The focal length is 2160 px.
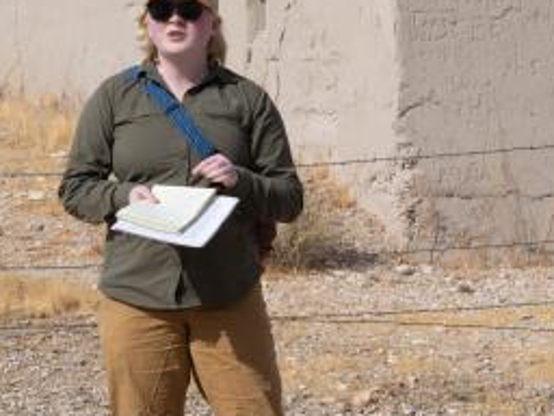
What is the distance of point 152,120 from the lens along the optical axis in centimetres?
612

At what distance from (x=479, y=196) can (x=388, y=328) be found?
6.97ft

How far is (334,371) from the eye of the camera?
9.82m

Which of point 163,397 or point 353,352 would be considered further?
point 353,352

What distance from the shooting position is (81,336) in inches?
410

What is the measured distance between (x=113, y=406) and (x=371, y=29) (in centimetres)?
697

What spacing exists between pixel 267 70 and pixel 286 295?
9.19ft

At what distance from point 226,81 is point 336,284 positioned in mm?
5677

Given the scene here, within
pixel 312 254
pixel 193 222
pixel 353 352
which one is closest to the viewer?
pixel 193 222

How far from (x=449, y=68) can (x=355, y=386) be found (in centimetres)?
350

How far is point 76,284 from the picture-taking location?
38.3ft

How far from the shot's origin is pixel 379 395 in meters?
9.41

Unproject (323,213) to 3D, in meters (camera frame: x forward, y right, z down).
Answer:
(12.84, 0.28, 0.03)

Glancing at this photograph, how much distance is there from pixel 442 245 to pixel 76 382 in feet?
11.2

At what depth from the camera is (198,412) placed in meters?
9.42

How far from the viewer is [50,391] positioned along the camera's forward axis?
31.4 feet

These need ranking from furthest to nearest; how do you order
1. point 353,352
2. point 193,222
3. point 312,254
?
point 312,254, point 353,352, point 193,222

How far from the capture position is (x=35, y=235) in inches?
514

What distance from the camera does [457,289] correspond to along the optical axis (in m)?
11.7

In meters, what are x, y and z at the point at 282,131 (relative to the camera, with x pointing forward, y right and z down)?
(6.26, 0.02, -0.22)

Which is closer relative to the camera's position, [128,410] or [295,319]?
[128,410]

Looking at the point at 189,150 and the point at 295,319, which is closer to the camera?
the point at 189,150

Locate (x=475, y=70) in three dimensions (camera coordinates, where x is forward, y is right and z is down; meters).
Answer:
(12.63, 1.16, -0.80)
